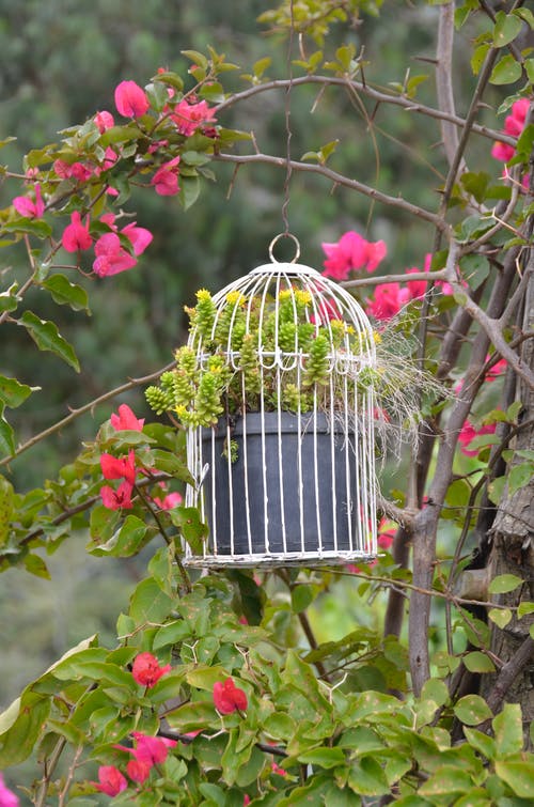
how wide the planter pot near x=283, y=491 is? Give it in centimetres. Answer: It's about 17.2 centimetres across.
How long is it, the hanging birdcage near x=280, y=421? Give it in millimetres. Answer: That's around 314 millimetres.
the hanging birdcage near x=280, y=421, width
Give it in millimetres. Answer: roughly 185 millimetres
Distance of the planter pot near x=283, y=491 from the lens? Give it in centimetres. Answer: About 166.9 centimetres.
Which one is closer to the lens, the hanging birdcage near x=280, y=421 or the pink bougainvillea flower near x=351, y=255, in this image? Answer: The hanging birdcage is the nearer one.
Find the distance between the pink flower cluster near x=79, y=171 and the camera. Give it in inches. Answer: It's about 74.9 inches away.
